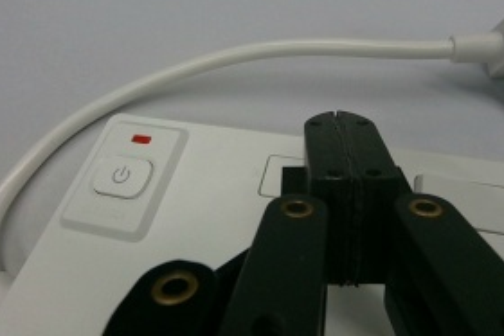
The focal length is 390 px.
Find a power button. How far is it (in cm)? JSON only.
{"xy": [123, 173], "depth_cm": 12.1}
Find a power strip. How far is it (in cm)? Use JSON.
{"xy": [177, 184], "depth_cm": 12.0}
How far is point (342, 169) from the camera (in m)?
0.079
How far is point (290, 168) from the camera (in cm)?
10.3
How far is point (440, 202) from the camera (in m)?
0.073
